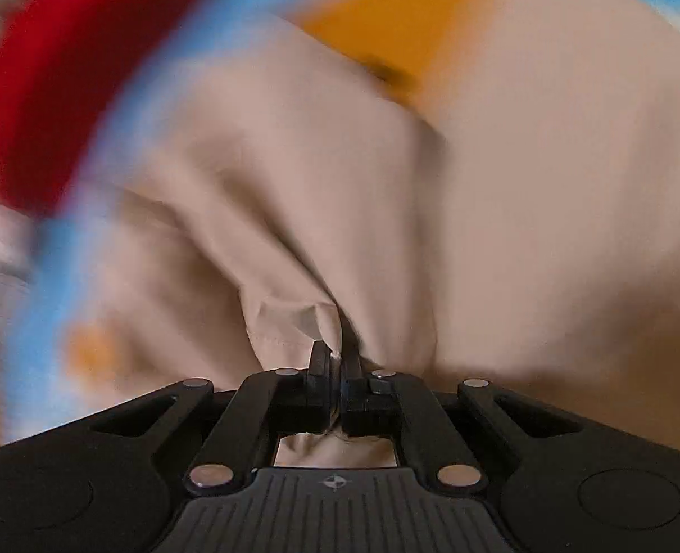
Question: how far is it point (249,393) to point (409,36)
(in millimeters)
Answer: Around 236 mm, point to point.

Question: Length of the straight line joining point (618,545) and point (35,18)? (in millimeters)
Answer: I'd say 794 mm.

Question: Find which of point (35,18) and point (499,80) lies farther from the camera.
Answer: Point (35,18), I'd say.

